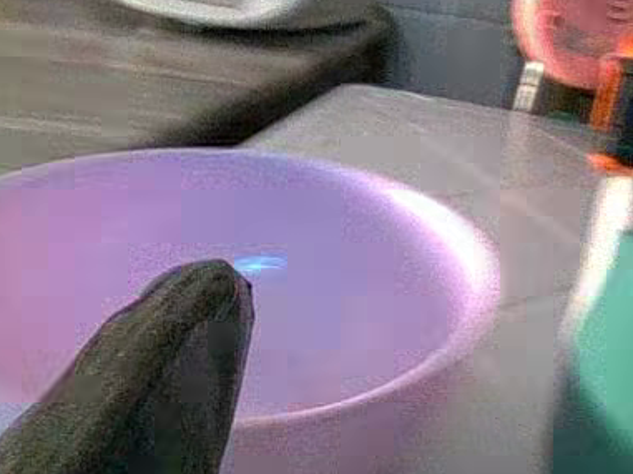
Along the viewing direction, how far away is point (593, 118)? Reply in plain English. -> Seen from the camera, point (593, 118) lies at a depth of 0.583 meters.
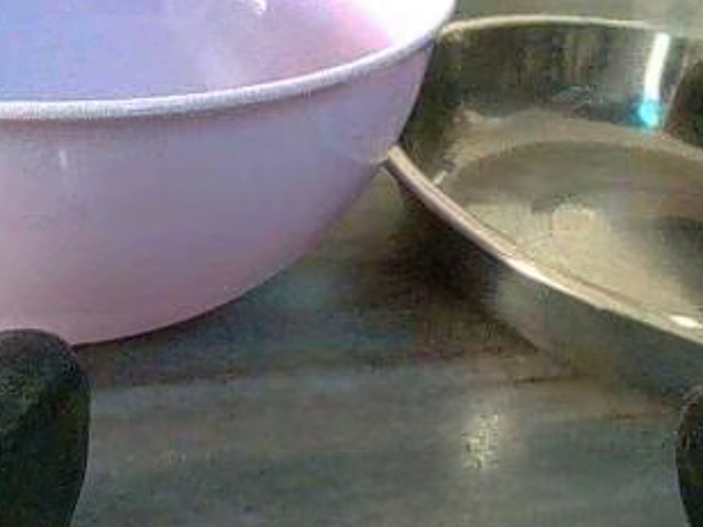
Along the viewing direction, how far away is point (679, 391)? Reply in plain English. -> Seen from the camera, point (679, 391) lies at a depth of 0.159 meters.
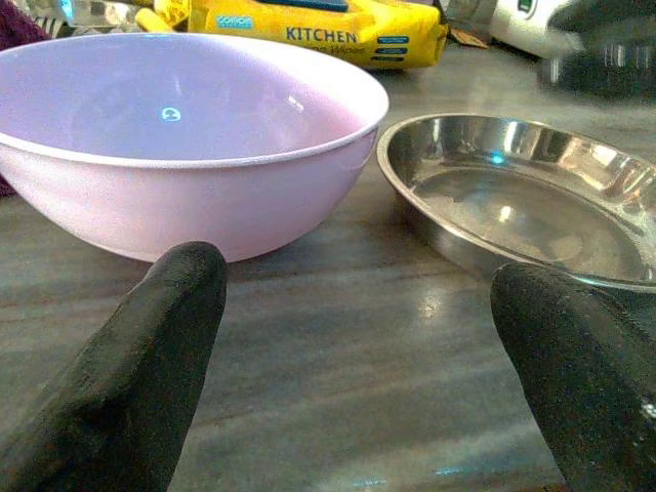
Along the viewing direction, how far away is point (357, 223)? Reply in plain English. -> Seen from the camera, point (357, 223) lies at a depth of 0.196 meters.
